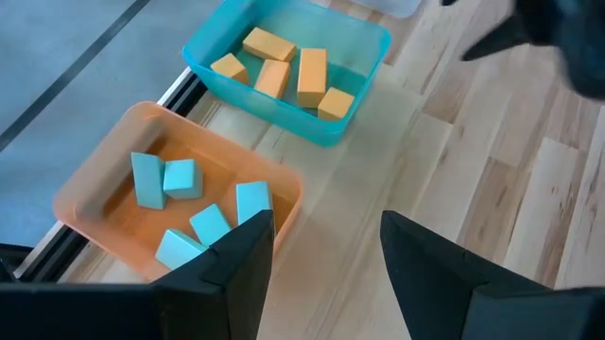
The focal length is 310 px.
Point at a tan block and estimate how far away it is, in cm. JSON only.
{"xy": [314, 56], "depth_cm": 34.0}
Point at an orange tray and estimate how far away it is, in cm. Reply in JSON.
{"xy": [95, 207], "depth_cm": 29.5}
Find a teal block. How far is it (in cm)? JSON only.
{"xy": [147, 164], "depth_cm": 29.3}
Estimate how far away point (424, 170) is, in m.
0.315
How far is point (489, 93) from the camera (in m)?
0.345
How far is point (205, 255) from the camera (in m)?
0.071
